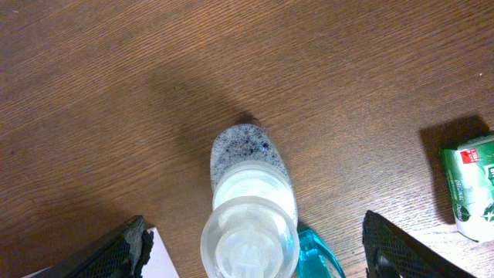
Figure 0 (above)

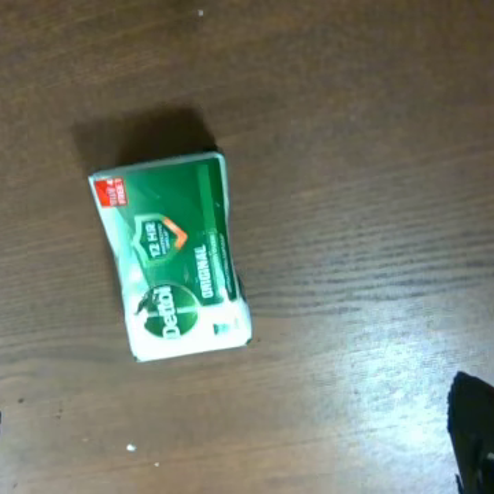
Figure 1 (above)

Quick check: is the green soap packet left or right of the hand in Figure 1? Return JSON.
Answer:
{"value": "left"}
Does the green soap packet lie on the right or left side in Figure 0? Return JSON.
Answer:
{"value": "right"}
